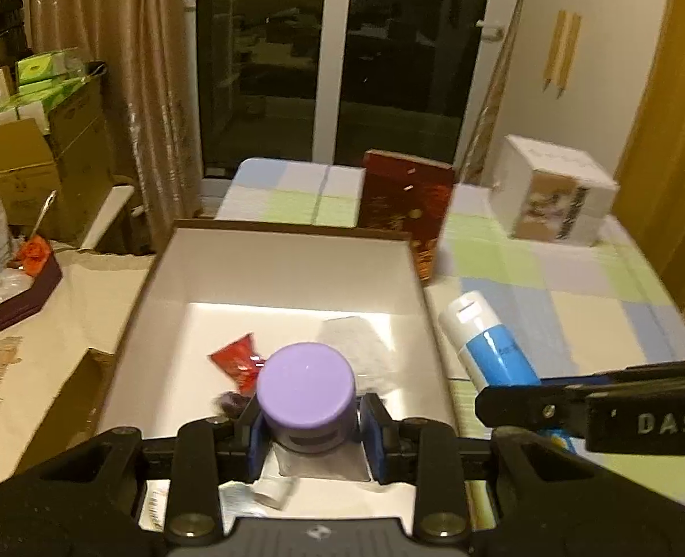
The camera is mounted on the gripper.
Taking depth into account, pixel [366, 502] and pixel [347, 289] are 228 millimeters apart.
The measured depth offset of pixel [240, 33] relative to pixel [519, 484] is 1511 millimeters.
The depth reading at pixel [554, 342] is 505 millimeters.
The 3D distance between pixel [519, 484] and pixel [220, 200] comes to 2032 millimeters.
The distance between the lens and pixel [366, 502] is 325 millimeters.
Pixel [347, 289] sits 470 millimeters from the camera.
